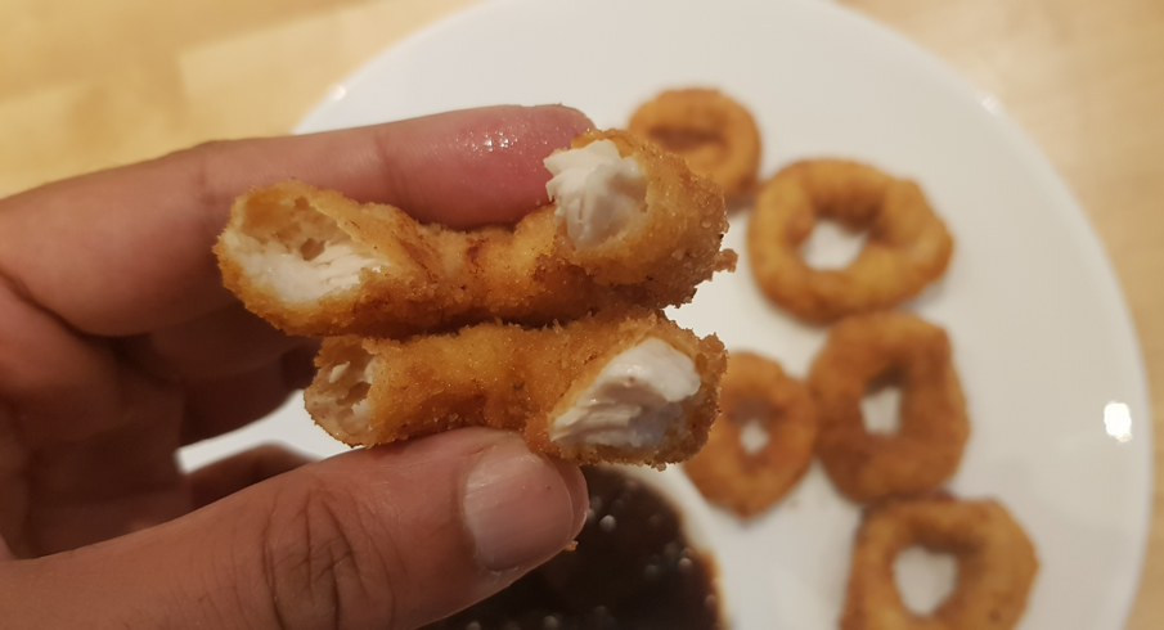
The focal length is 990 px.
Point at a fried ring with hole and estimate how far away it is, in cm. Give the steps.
Pixel: (855, 206)
Endpoints: (747, 234), (953, 244)
Span in the image = sqrt((953 - 747)**2 + (244 - 234)**2) = 206 px
True span ~ 4.5 cm
Distance = focal length * true span / span in the image = 990 * 4.5 / 206 = 21.6 cm
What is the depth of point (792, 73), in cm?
23.6
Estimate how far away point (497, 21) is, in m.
0.242
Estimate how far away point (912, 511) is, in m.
0.201
